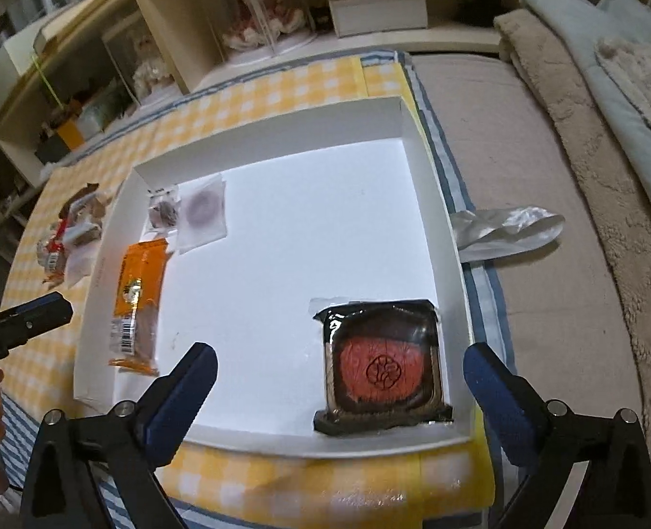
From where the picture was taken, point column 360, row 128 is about 0.259 m away.
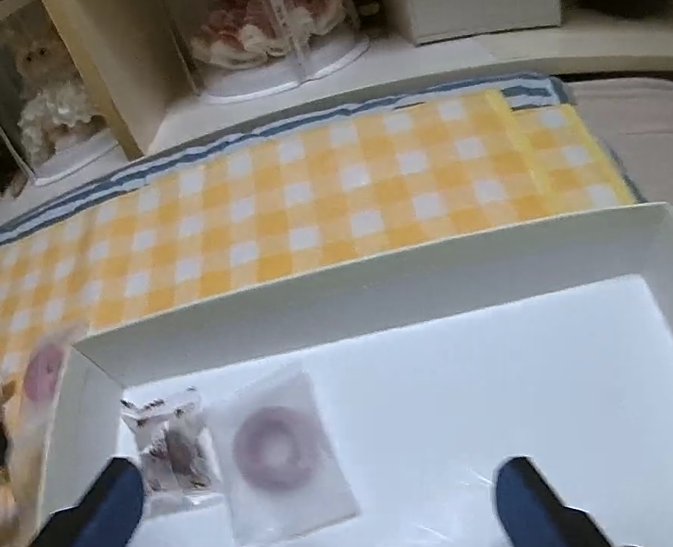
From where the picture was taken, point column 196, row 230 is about 0.309 m away.
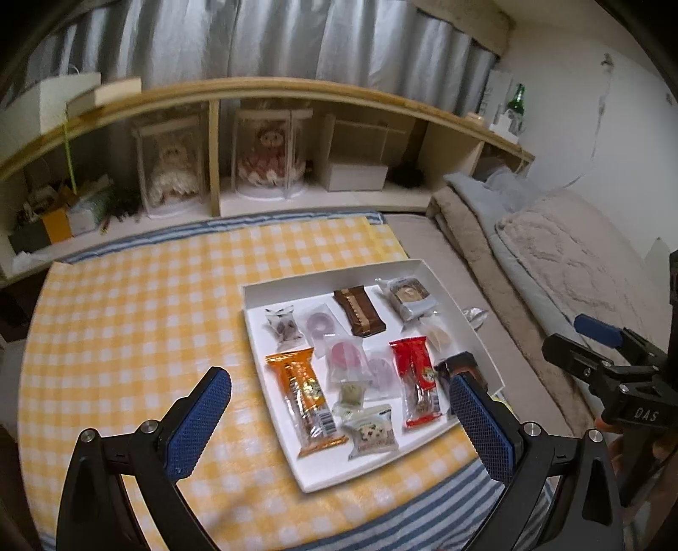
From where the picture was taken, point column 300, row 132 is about 0.512 m away.
